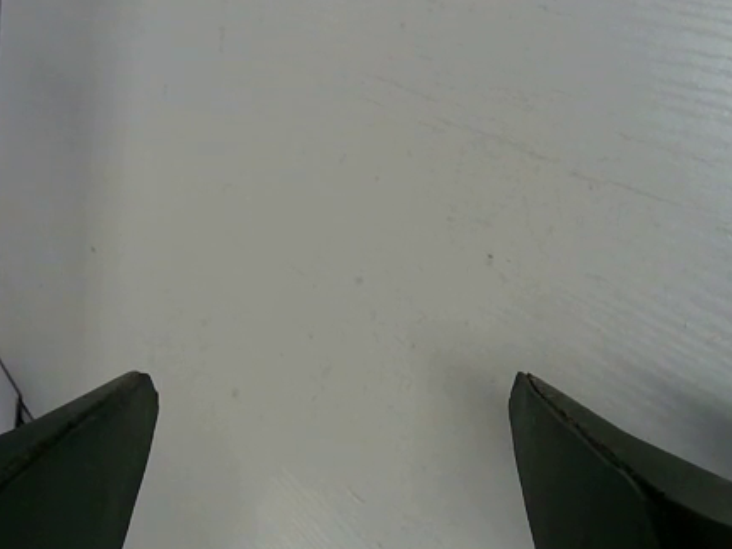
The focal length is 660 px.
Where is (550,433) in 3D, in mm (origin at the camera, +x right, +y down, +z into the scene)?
(33, 29, 118)

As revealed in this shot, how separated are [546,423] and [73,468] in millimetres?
82

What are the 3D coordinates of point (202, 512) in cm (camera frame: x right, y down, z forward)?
(-10.3, 15.0, 40.6)

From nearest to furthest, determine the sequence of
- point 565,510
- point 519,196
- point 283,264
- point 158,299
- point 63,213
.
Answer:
point 565,510, point 519,196, point 283,264, point 158,299, point 63,213

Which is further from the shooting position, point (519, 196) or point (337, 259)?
point (337, 259)

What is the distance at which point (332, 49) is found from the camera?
1.002ft

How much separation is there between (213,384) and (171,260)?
0.085 m

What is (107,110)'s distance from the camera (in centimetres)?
47.3

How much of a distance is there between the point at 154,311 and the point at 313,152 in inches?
7.27

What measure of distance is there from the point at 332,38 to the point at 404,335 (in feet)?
0.455

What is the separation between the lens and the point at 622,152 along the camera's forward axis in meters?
0.212

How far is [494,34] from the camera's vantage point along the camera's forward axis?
244mm

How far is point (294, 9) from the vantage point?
32.3 centimetres

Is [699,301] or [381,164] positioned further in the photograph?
[381,164]

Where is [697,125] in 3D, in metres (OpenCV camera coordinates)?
(0.097, -0.043, 0.196)

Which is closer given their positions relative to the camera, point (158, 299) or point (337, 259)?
point (337, 259)

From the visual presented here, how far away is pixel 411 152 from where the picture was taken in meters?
0.274

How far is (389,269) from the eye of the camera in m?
0.285

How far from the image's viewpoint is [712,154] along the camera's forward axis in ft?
0.633

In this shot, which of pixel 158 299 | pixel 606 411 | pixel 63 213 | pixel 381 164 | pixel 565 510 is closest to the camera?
pixel 565 510

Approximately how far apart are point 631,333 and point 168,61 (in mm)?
321

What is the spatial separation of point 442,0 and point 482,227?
0.089 metres

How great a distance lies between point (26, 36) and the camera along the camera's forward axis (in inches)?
22.69
